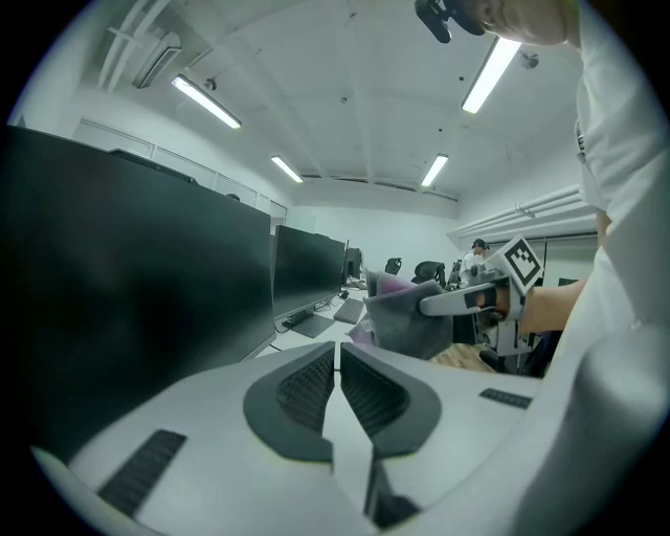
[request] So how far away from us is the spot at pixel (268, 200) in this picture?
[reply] Approximately 149in.
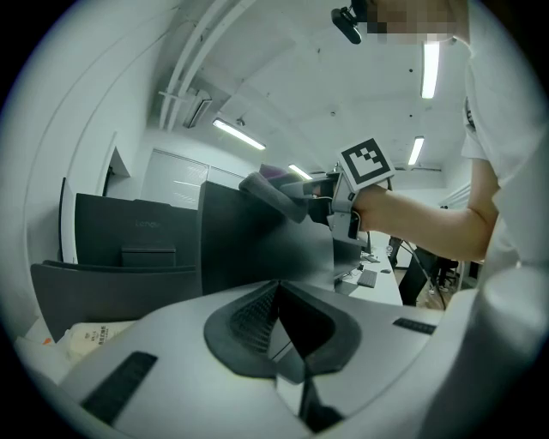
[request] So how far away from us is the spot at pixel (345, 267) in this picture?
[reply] Approximately 30in.
